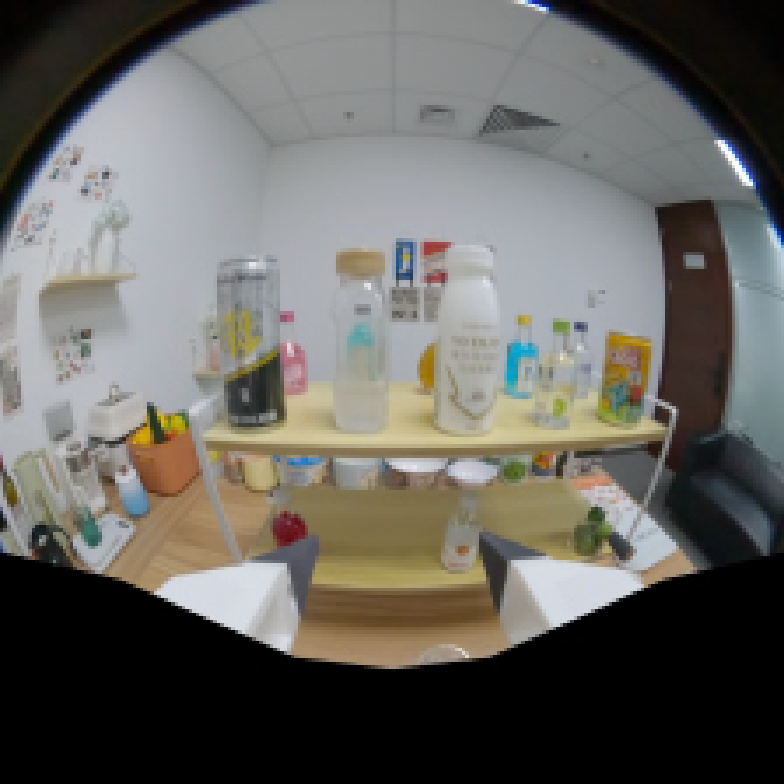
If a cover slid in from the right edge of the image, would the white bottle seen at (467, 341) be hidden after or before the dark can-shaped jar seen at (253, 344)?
before
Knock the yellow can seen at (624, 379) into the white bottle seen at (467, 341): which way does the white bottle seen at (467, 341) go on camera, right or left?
left
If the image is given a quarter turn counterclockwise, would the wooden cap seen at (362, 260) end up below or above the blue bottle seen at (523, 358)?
below
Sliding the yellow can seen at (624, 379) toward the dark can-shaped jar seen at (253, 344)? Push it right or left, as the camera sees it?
left
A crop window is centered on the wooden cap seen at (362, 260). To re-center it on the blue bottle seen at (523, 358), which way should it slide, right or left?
right
